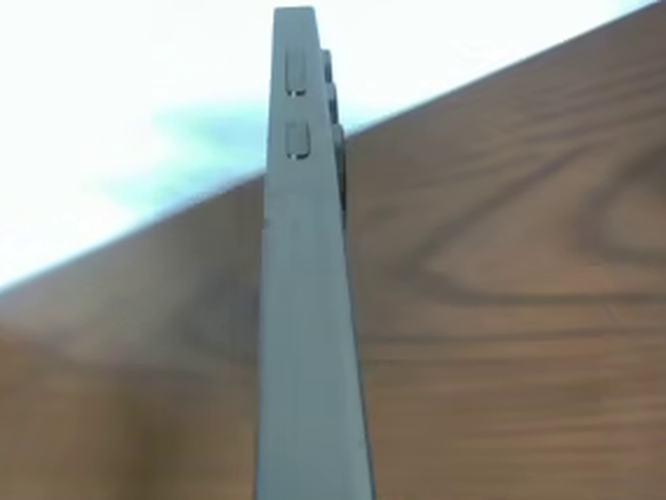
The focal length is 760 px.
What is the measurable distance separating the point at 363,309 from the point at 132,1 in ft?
0.646

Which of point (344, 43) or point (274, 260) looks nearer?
point (274, 260)

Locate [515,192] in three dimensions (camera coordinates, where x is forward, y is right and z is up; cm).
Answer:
(35.9, 8.4, 2.6)

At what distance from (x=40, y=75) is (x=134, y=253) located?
192 millimetres

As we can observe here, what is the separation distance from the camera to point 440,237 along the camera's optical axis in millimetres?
380

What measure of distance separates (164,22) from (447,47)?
0.480 ft

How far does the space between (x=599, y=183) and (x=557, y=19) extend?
8.8cm

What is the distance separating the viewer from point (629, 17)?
35.7 cm

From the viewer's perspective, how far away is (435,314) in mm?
360

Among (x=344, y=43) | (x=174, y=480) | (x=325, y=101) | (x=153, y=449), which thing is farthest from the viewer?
(x=153, y=449)

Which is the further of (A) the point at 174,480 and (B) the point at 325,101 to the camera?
(A) the point at 174,480

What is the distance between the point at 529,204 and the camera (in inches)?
13.77

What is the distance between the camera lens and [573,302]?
0.311 meters

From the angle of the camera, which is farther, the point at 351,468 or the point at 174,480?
the point at 174,480

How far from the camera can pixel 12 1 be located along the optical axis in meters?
0.406

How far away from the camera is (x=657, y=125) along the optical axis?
322 millimetres

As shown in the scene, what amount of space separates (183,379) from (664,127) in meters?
0.318

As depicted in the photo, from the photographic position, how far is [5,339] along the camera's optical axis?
29.52 inches

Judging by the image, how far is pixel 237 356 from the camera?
45.9cm

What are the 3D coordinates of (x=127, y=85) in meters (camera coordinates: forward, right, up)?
(0.457, -0.124, 0.098)

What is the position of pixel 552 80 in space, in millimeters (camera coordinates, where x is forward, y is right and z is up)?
(373, 104, 80)

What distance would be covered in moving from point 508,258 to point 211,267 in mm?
243

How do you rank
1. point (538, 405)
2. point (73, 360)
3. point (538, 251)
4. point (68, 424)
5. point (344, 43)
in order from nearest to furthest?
point (538, 405)
point (538, 251)
point (344, 43)
point (68, 424)
point (73, 360)
